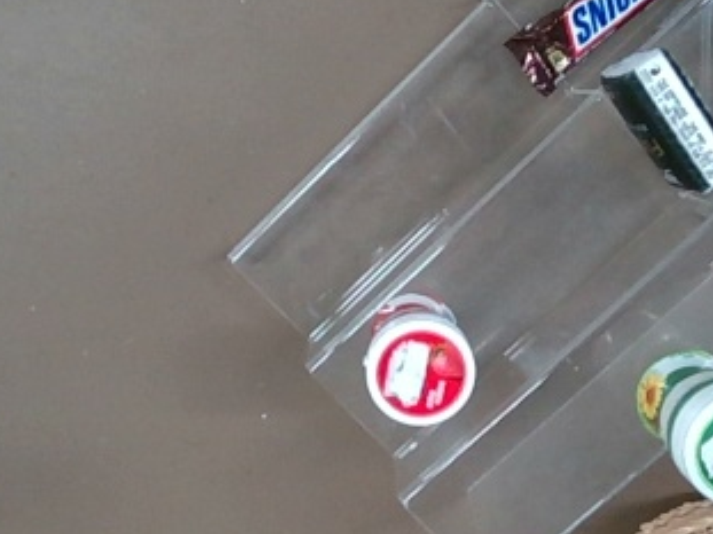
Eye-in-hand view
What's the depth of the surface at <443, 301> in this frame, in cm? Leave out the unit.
61
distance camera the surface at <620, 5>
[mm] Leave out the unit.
484
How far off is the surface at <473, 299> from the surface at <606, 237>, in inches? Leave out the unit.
4
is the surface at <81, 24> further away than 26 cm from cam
Yes.
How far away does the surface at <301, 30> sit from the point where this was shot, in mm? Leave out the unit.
578
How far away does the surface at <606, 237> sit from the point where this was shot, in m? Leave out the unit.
0.60
